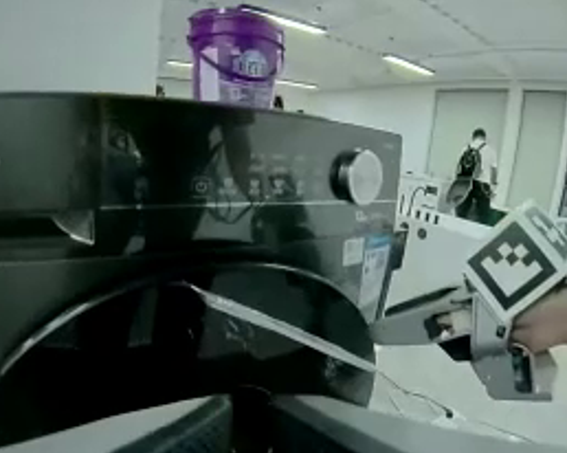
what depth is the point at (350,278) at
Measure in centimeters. 42.5 centimeters
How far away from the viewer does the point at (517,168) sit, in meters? 4.583 meters
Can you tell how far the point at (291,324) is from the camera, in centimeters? 33.0 centimeters
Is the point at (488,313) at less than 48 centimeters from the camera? yes
